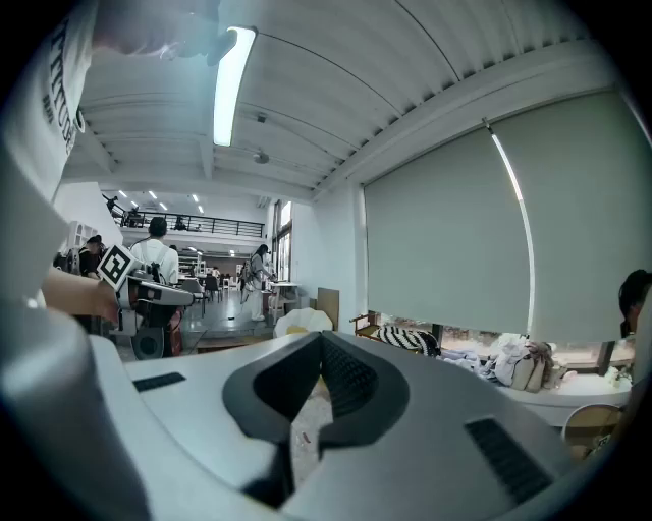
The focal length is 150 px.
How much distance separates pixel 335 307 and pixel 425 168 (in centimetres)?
216.9

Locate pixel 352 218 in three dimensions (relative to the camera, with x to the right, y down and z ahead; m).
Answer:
(0.387, -0.580, 2.095)

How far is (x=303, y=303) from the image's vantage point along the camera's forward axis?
2.943 meters

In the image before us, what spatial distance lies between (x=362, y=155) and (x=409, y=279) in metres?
1.674

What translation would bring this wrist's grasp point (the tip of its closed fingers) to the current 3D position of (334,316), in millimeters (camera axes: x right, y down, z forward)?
(152, 825, 2177)

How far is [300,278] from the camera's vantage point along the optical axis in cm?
352.9

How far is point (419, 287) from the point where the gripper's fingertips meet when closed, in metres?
1.673

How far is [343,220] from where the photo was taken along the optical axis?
2275 millimetres

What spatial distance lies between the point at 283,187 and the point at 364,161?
60.16 inches

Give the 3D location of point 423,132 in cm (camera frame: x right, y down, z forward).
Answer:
(102.5, -133.1, 118.2)

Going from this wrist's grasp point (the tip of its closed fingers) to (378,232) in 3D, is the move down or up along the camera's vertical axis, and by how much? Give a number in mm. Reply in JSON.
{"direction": "up", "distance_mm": 412}

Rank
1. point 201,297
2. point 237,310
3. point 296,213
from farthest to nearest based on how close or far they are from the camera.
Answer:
point 296,213, point 237,310, point 201,297

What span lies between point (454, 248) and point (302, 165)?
2.318 meters

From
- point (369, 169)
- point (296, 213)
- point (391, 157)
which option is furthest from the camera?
point (296, 213)

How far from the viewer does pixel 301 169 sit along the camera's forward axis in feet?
7.566

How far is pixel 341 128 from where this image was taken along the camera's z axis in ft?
4.980

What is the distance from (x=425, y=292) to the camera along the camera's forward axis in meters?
1.382

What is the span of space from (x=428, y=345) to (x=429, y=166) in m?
1.742

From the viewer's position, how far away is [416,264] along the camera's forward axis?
1.495 metres

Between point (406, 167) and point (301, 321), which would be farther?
point (301, 321)

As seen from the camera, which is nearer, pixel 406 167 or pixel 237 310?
pixel 406 167

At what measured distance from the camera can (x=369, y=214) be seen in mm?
2114

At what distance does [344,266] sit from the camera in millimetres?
2190

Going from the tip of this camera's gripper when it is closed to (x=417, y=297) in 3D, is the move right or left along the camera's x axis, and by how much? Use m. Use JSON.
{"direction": "right", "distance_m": 0.966}

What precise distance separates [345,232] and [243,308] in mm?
3107

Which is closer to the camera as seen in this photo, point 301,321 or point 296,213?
point 301,321

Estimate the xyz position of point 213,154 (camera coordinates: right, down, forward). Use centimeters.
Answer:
(-157.7, -149.5, 164.7)
